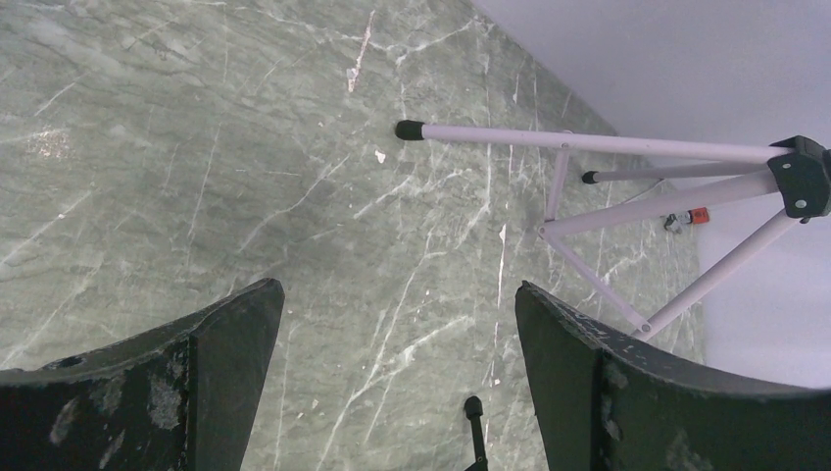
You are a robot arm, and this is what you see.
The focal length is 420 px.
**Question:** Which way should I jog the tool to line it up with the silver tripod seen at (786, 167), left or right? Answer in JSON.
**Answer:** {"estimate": "right"}

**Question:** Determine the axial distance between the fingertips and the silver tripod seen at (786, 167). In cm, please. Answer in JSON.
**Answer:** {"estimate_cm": 15.2}

